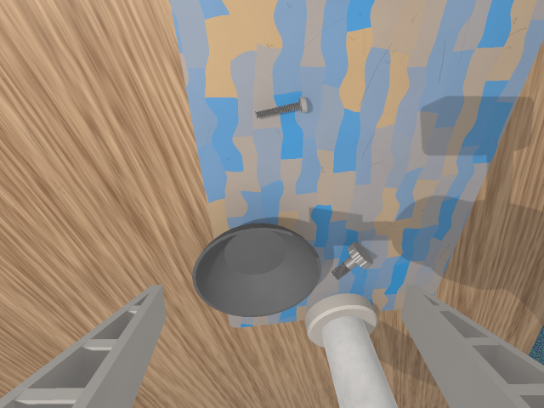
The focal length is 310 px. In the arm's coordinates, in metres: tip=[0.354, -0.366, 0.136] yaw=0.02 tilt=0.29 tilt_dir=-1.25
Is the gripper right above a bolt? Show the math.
Bolt: at (285, 109)
Going straight down, the gripper lands at: (257, 141)
Offset right in the image ≈ 0.020 m
Offset up in the image ≈ 0.029 m
Image right, in the arm's axes = (cos(yaw), sin(yaw)) = (cos(0.02), sin(0.02)) = (1.000, 0.020)
Image up, in the arm's axes = (-sin(yaw), cos(yaw)) = (-0.020, 1.000)
Move = offset right · image right + offset up · image up = 0.020 · (1.000, 0.020) + 0.029 · (-0.020, 1.000) = (0.019, 0.029) m
New position = tip + move = (0.354, -0.366) + (0.019, 0.029) = (0.373, -0.337) m
Length of the move = √(0.019² + 0.029²) = 0.035 m
Lined up (within 0.02 m)? 0.035 ≥ 0.02, so no
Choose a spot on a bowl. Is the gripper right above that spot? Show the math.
Bowl: at (256, 270)
Going straight down, the gripper lands at: (257, 141)
Offset right in the image ≈ -0.002 m
Offset up in the image ≈ -0.147 m
Image right, in the arm's axes = (cos(yaw), sin(yaw)) = (cos(0.02), sin(0.02)) = (1.000, 0.020)
Image up, in the arm's axes = (-sin(yaw), cos(yaw)) = (-0.020, 1.000)
Move = offset right · image right + offset up · image up = -0.002 · (1.000, 0.020) + (-0.147) · (-0.020, 1.000) = (0.001, -0.147) m
New position = tip + move = (0.354, -0.366) + (0.001, -0.147) = (0.355, -0.513) m
Length of the move = √(0.001² + (-0.147)²) = 0.147 m
Lined up (within 0.02 m)? 0.147 ≥ 0.02, so no
